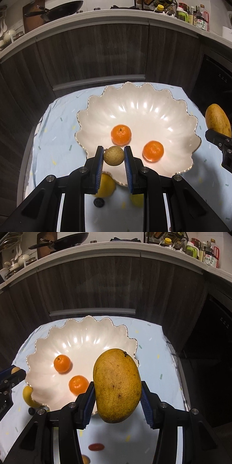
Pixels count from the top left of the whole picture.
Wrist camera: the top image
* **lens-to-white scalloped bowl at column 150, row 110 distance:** 31.7 cm
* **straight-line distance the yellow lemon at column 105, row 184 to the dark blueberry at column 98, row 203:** 5.3 cm
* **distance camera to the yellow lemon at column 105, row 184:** 15.6 cm
